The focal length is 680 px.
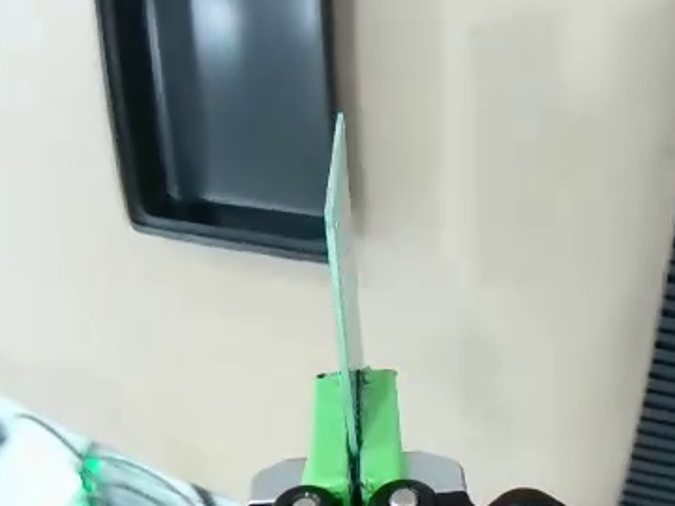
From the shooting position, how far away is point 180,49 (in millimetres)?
345

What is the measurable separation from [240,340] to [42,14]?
0.24m

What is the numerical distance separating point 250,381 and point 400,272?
0.463 feet

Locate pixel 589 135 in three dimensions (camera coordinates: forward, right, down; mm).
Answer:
(268, 105, -49)

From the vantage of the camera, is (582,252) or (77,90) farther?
(77,90)

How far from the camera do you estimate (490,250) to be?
311 millimetres

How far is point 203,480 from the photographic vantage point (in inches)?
19.61

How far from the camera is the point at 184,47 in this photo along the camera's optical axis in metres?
0.34

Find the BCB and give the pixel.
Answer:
(340, 267)

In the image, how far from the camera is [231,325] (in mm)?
412

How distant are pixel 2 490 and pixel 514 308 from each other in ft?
2.49

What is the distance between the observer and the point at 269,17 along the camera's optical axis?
1.031 ft

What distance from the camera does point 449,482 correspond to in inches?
4.50

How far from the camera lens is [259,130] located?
0.34 metres

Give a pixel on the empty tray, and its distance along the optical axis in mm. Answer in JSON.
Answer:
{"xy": [220, 42], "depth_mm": 333}

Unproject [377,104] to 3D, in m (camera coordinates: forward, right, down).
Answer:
(0.308, 0.018, -0.069)

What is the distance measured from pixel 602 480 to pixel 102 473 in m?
0.70

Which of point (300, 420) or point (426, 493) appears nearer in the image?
point (426, 493)

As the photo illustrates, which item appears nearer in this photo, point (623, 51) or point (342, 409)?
point (342, 409)
